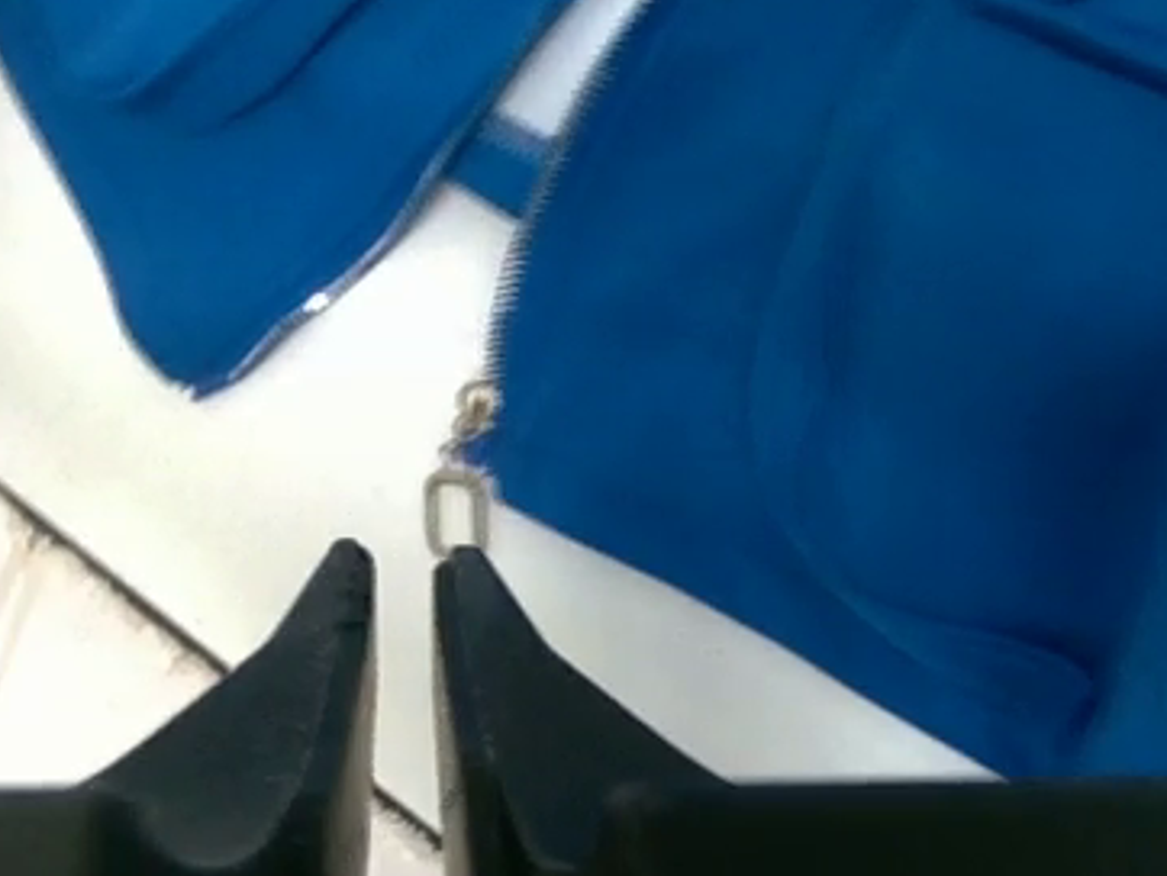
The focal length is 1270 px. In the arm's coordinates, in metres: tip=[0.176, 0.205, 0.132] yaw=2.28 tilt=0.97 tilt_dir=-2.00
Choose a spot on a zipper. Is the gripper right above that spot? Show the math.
Zipper: at (462, 478)
Where the gripper would land: (747, 481)
Gap right in the image ≈ -0.071 m
Gap up in the image ≈ -0.002 m
Image right, in the arm's axes = (cos(yaw), sin(yaw)) = (cos(2.28), sin(2.28)) = (-0.651, 0.759)
Image up, in the arm's axes = (-sin(yaw), cos(yaw)) = (-0.759, -0.651)
Move = gap right × image right + gap up × image up = -0.071 × (-0.651, 0.759) + (-0.002) × (-0.759, -0.651) = (0.048, -0.053) m
Target = tip + move = (0.176, 0.205) + (0.048, -0.053) = (0.224, 0.152) m
Length of the move = √(0.048² + (-0.053)²) = 0.072 m
Lined up (within 0.02 m)? 0.072 ≥ 0.02, so no
